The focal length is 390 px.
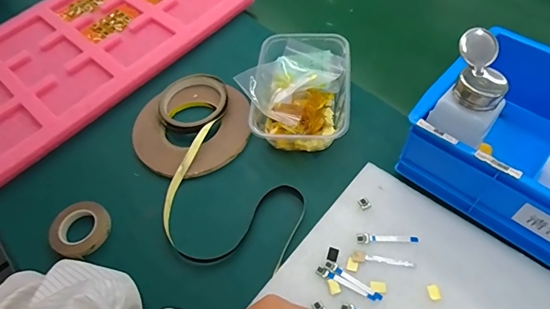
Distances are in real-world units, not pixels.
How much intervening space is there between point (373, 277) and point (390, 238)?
0.145 ft

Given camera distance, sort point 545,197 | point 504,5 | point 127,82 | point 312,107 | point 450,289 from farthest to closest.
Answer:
point 504,5 > point 127,82 > point 312,107 > point 450,289 > point 545,197

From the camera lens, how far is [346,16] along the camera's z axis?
630 millimetres

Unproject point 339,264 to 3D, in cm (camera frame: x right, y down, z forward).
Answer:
(6.3, 10.8, 38.4)

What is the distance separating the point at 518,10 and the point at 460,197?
53.2cm

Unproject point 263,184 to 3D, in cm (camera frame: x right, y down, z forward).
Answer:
(-1.4, 3.5, 46.3)

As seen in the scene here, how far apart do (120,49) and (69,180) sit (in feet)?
0.746

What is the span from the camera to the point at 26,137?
51.5cm

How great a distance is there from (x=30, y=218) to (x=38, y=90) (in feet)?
0.715

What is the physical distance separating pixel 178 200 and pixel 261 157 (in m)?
0.111

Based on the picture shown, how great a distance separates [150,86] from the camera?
566mm

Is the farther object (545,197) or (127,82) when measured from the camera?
(127,82)

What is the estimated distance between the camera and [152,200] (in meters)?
0.451

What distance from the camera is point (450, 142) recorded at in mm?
358

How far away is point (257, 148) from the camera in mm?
486

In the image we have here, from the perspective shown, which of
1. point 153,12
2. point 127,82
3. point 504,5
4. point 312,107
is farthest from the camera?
point 504,5

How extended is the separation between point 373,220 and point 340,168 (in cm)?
7.8

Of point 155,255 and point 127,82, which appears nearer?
point 155,255

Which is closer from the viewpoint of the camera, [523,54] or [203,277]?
[203,277]

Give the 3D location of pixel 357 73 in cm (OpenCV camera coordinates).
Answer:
(11.6, -11.4, 55.0)

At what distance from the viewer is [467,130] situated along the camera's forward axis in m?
0.352

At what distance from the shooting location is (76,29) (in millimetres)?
645

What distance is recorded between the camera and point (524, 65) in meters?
0.452
